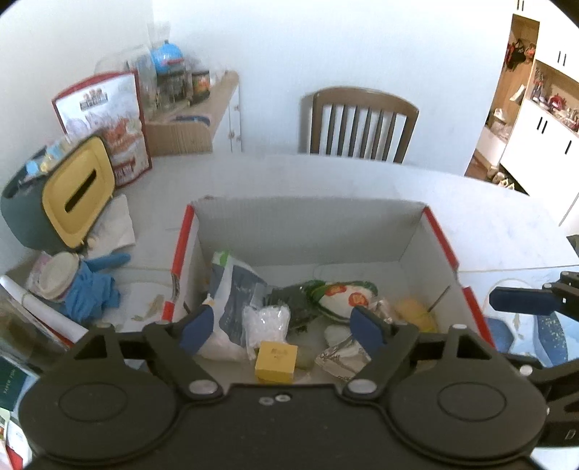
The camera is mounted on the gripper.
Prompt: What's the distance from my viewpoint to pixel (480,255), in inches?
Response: 14.6 in from the camera.

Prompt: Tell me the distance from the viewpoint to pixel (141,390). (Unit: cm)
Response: Estimated at 5.4 cm.

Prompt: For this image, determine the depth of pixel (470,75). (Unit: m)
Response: Maybe 0.708 m.

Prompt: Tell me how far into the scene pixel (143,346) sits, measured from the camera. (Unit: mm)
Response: That's 82 mm.

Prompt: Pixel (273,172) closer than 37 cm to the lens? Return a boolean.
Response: False

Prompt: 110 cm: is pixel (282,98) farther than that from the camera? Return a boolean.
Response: False

